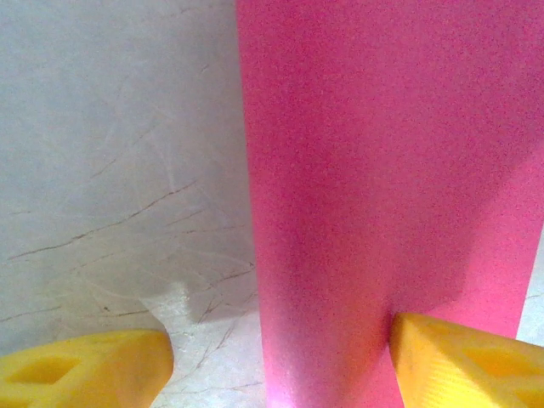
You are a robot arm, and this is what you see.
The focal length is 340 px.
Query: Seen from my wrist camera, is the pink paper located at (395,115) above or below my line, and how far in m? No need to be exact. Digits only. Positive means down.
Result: -0.06
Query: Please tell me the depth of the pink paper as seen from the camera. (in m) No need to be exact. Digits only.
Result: 0.07
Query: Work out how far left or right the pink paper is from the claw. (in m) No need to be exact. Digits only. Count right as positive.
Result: 0.03
